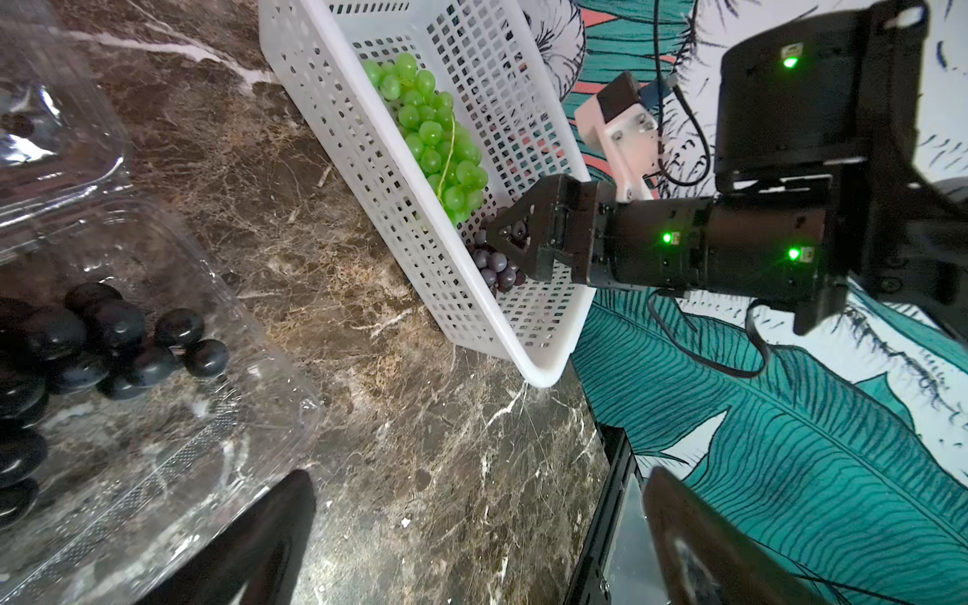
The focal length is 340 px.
In gripper coordinates, how is the white basket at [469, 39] offset from the fingertips?
[a] 0.6cm to the left, 15.3cm down, 38.4cm forward [b] 0.6cm to the left, 15.3cm up, 38.4cm forward
[b]
What side-to-side motion aligns the claw with the container at [159, 463]?
[a] 16.2cm to the right [b] 16.2cm to the left
[b]
How far does the camera sit from the container at [159, 463]?
[a] 31.9cm [b] 58.5cm [c] 9.5cm [d] 17.4cm
[d]
